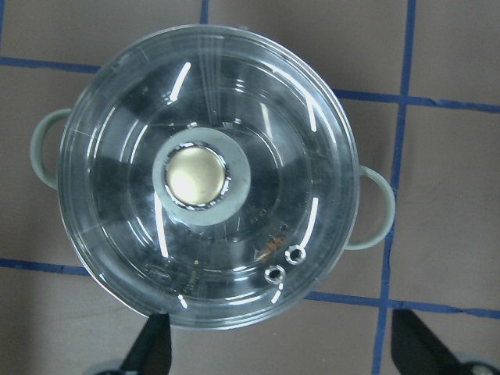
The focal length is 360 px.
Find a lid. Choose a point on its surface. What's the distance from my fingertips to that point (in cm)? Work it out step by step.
Where the fingertips would meet: pixel (279, 320), depth: about 16.0 cm
Lid: pixel (258, 141), depth: about 34.8 cm
Forward = object depth - fingertip depth = 34.8 - 16.0 = 18.8 cm
Right of the fingertips: about -0.7 cm
Down from the fingertips: about -10.3 cm
Distance = sqrt(forward^2 + right^2 + down^2) = sqrt(18.8^2 + (-0.7)^2 + (-10.3)^2) = 21.4 cm
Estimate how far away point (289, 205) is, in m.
0.341
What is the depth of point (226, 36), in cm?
29.2
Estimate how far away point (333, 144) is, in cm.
30.1
